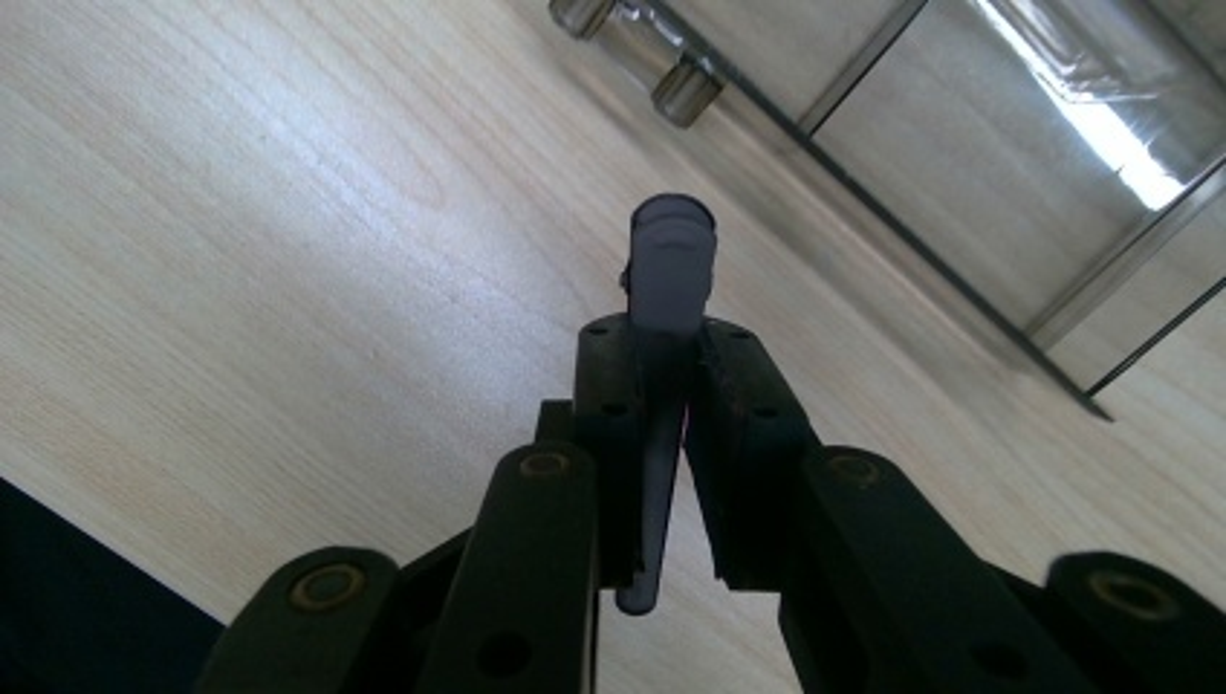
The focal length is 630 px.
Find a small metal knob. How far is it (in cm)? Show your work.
Location: (689, 88)
Opposite edges: (665, 117), (703, 70)
Span in pixels = sqrt((703 - 665)^2 + (117 - 70)^2) = 60 px
Actual span: about 1.1 cm
Depth = focal length * actual span / span in pixels = 630 * 1.1 / 60 = 11.6 cm
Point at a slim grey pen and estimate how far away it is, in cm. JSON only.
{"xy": [669, 267], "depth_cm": 8.5}
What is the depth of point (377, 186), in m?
0.143
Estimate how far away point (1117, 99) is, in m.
0.131
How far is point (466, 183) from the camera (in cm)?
14.2
